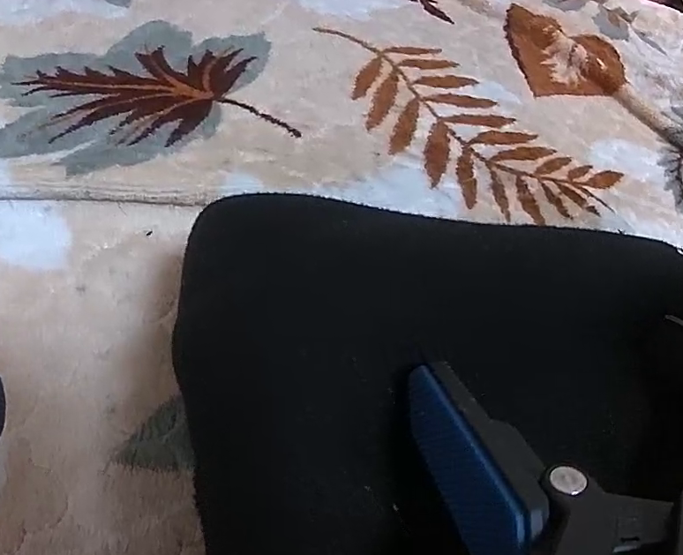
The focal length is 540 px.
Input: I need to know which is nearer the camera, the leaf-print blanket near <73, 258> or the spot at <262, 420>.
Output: The spot at <262, 420>.
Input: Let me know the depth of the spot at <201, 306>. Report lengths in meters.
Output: ~0.139 m.
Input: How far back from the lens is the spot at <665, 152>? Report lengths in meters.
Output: ~0.332 m.
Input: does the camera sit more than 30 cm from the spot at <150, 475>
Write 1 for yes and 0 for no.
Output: 0
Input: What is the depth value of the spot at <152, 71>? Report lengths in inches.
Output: ~9.9 in.
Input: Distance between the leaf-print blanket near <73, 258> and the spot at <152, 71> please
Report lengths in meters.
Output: ~0.128 m.
